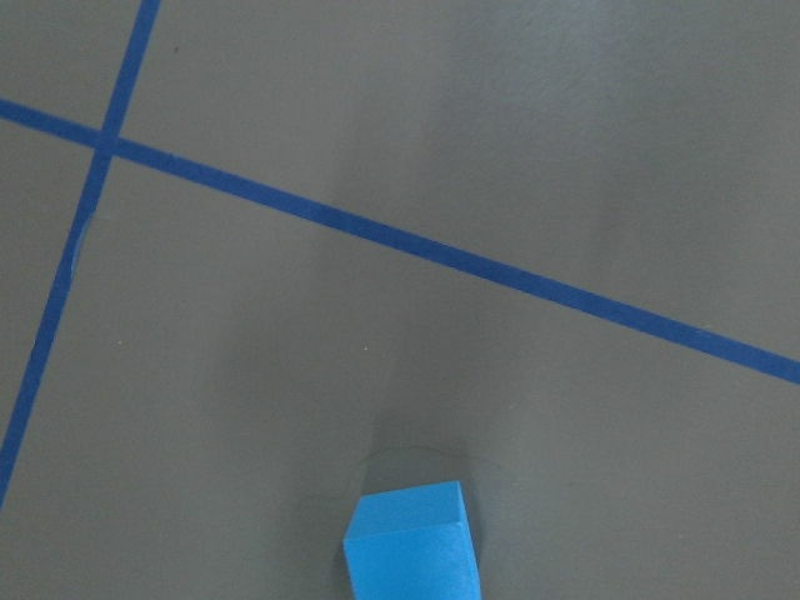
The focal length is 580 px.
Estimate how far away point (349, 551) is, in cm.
24.1
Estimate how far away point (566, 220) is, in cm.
27.8
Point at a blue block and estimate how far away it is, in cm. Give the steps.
Location: (409, 550)
Edges: (347, 560), (471, 539)
Apparent size = √((471 - 347)² + (560 - 539)²) = 126 px
True size ≈ 5.2 cm
Distance from the camera = focal length × true size / apparent size = 580 × 5.2 / 126 = 23.9 cm
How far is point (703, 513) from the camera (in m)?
0.277
